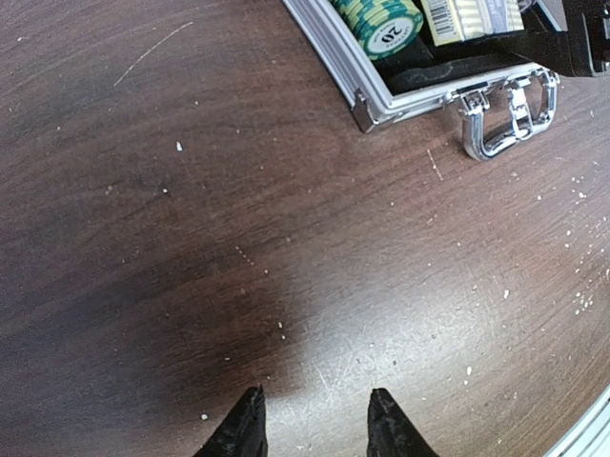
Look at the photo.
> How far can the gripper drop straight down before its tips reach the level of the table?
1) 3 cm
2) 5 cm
2
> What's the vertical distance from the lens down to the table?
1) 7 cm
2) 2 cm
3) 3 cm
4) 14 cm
4
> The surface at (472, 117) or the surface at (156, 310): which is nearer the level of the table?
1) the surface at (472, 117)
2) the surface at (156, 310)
2
